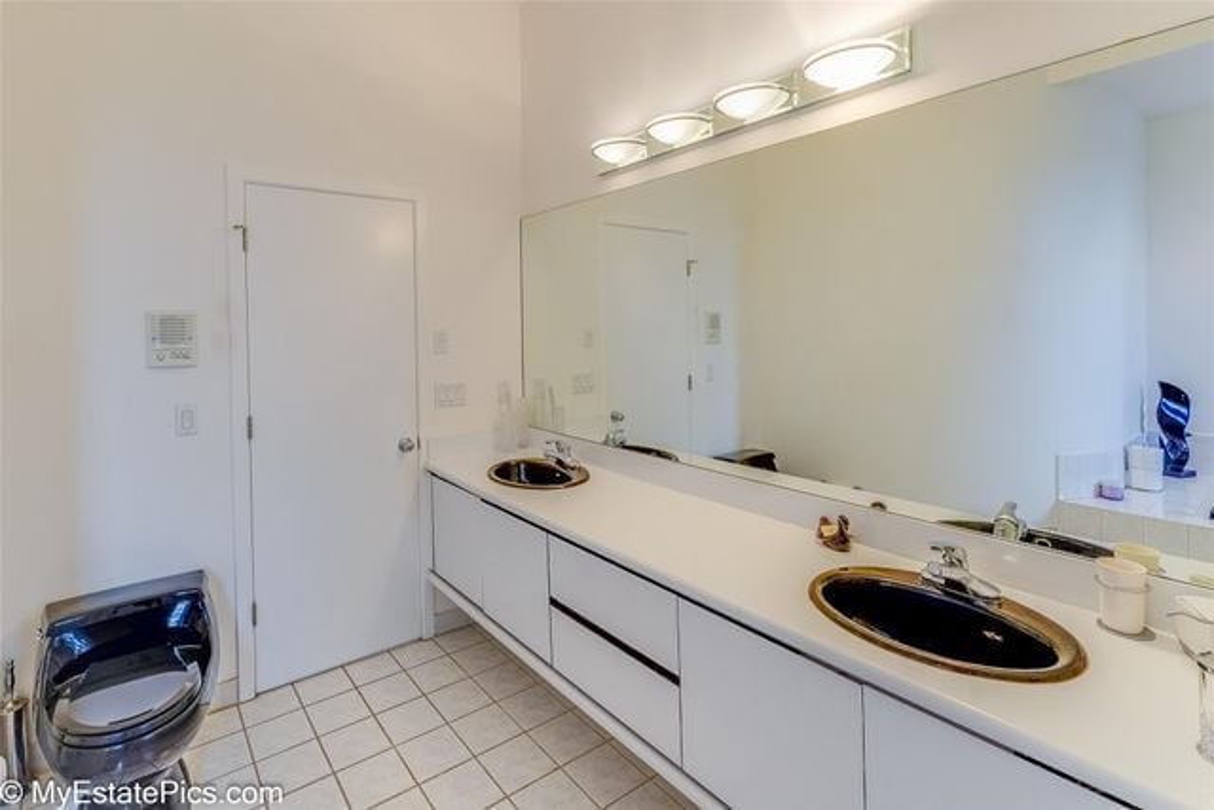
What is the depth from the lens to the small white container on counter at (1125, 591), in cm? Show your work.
Edges: (1121, 558), (1121, 634)
True span across the view ≈ 15.0 cm
Span in the image = 634 - 558 = 76 px
Focal length ≈ 580 px
Distance from the camera = focal length * true span / span in the image = 580 * 15.0 / 76 = 114.5 cm
